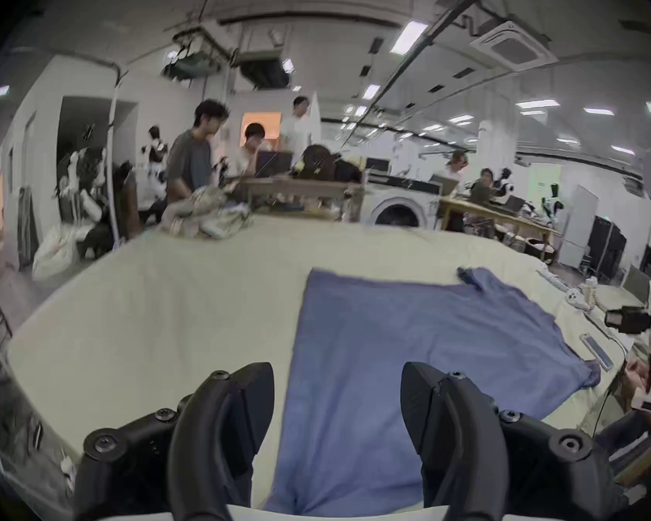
1. Does the surface at (x=363, y=214) sit beyond the 400 centimeters mark from the camera? Return a boolean.
false
2. Estimate the distance that separates the surface at (x=274, y=122) and the surface at (x=333, y=460). Report lengths in cm. Tell me briefly.
Looks like 672.6 centimeters.
3. From where this photo was taken, how far away is the surface at (x=189, y=227) in cm? Tell me briefly.
Somewhere near 72.6 centimeters.
4. Estimate the camera's range to the surface at (x=332, y=451). Report lengths in cm. Tell me briefly.
The depth is 18.0 centimeters.
5. Is the surface at (x=170, y=142) farther from the camera than the surface at (x=274, y=122), or is it the other way around? Tell me briefly.
The surface at (x=274, y=122) is further away.
6. What's the depth of the surface at (x=333, y=460) in this frame in cm? Tell me briefly.
16.9 centimeters, roughly.
